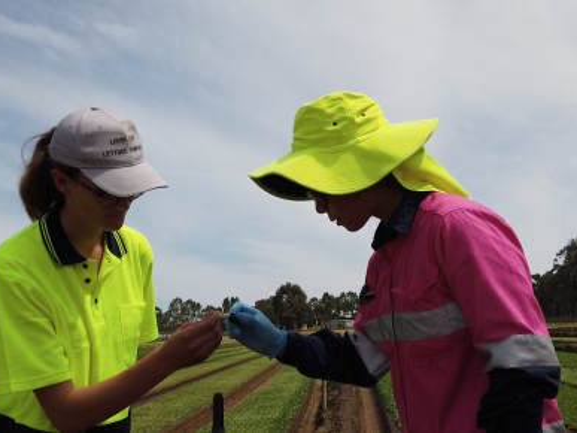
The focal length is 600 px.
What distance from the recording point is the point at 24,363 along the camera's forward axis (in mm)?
1822

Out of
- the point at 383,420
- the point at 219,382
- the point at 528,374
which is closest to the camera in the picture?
the point at 528,374

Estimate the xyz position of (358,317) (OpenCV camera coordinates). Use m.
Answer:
(0.29, 0.41, 2.46)

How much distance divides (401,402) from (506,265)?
0.67 meters

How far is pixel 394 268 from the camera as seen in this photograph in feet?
6.76

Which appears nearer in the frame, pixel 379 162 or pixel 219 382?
pixel 379 162

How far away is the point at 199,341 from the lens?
6.14 ft

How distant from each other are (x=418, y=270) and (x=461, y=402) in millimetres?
411

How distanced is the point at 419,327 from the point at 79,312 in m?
1.11

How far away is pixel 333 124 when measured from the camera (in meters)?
2.07

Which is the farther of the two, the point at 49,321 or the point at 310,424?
the point at 310,424

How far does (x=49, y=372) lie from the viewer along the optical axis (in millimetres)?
1829

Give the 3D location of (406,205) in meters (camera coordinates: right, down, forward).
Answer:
(0.39, -0.04, 1.99)

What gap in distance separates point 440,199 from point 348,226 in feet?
1.28

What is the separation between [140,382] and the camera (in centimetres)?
184

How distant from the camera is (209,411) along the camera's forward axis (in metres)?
15.6

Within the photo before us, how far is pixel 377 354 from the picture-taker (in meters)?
2.37

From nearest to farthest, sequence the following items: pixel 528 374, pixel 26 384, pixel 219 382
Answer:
1. pixel 528 374
2. pixel 26 384
3. pixel 219 382

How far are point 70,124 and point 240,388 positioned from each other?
68.9 ft

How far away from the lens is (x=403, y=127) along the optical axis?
6.68 feet

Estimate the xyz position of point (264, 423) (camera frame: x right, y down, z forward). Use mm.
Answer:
(-531, 4684, 13703)

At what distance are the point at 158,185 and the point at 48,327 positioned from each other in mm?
559

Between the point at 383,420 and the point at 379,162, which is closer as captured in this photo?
the point at 379,162
